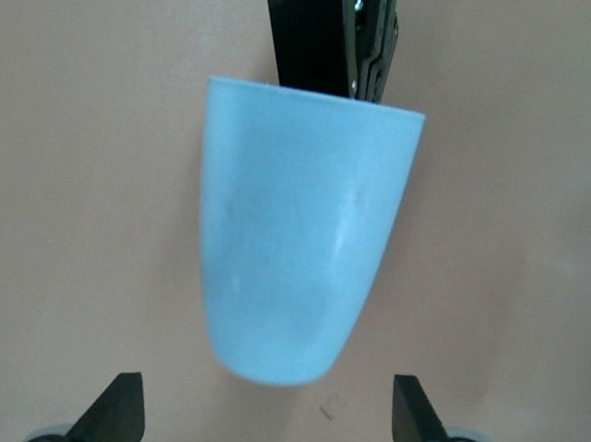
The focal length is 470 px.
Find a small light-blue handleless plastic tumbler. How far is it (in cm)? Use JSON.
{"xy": [305, 168], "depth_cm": 15.2}
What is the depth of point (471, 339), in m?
0.52
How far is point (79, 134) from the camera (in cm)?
45.0
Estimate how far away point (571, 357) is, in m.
0.54
